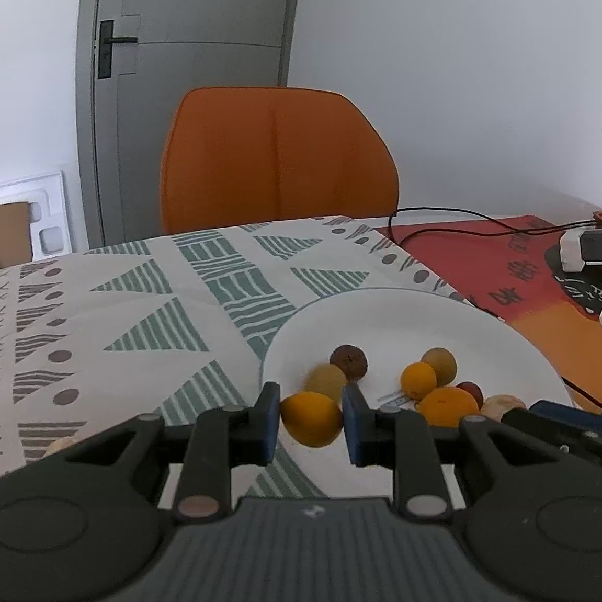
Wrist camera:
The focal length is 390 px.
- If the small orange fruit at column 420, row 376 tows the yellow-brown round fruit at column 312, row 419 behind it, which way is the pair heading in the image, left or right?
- Right
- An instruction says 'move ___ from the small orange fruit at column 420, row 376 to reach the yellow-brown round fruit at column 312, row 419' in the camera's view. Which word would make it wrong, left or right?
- Right
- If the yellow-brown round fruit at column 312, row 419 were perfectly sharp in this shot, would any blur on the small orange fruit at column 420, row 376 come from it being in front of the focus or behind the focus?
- Behind the focus
